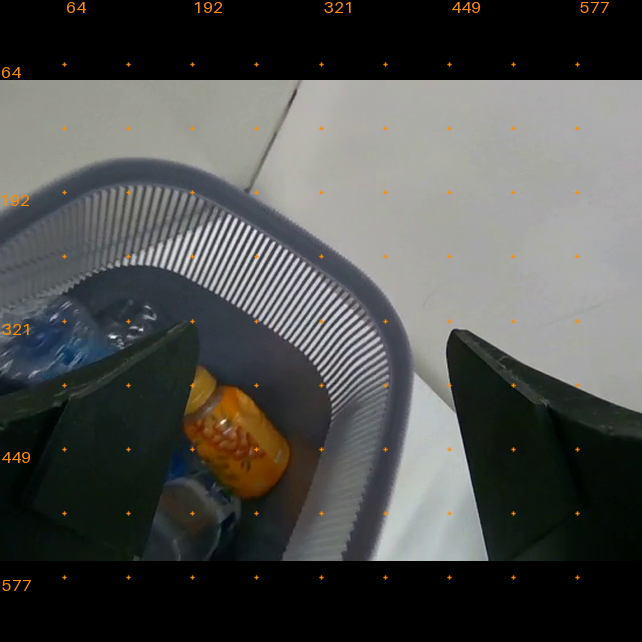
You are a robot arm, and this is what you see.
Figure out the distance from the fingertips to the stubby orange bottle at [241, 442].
~26.3 cm
